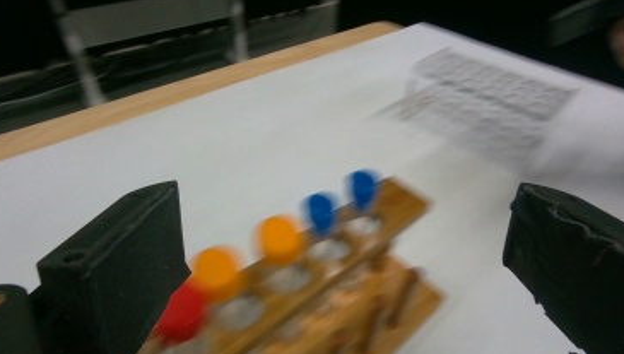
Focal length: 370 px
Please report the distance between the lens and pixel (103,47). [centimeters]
~194.4cm.
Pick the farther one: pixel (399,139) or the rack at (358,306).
Pixel (399,139).
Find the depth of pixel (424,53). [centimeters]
~64.3cm.
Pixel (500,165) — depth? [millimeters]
~410mm.
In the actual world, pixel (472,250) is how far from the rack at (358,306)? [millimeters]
~125mm.
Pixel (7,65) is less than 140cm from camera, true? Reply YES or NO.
NO.
